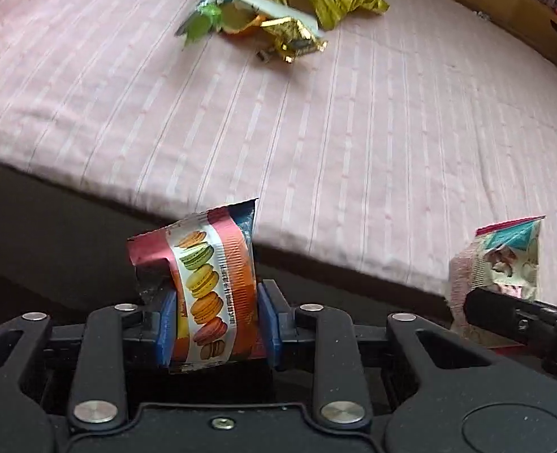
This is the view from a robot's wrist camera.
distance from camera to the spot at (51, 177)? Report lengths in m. approx. 0.279 m
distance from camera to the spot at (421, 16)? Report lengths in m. approx. 0.563 m
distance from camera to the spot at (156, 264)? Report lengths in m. approx. 0.137 m
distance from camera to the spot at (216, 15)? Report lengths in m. approx. 0.327 m
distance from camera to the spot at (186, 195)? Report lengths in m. approx. 0.302 m
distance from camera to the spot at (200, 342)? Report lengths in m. approx. 0.135 m
